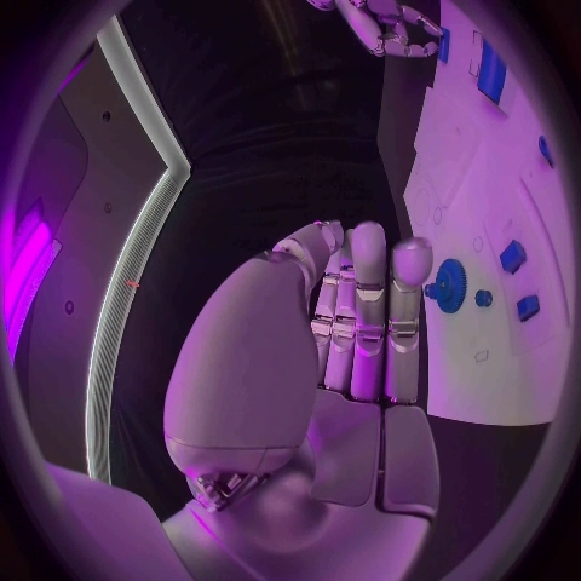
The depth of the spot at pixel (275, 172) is 109 centimetres.
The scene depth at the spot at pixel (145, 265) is 120 centimetres.
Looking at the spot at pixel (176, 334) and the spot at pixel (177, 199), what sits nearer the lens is the spot at pixel (176, 334).
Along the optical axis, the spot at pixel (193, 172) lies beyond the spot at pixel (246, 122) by 39 centimetres.
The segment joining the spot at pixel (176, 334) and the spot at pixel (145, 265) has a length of 83 centimetres.
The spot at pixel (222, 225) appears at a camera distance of 108 centimetres.
